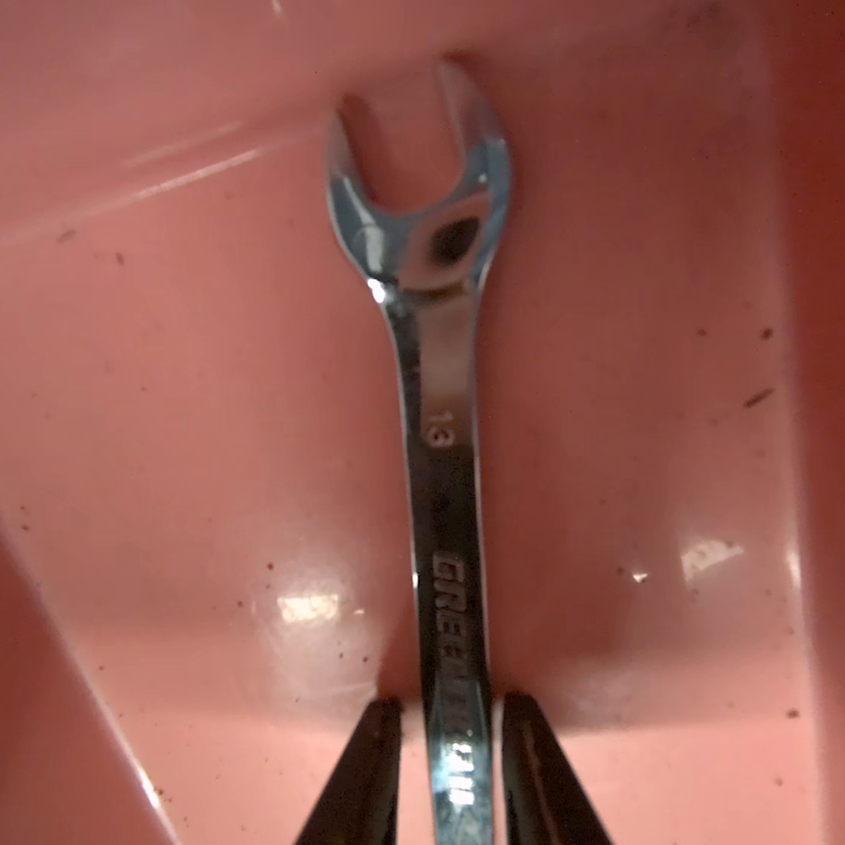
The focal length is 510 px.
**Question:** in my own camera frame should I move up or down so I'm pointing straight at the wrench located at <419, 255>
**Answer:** up

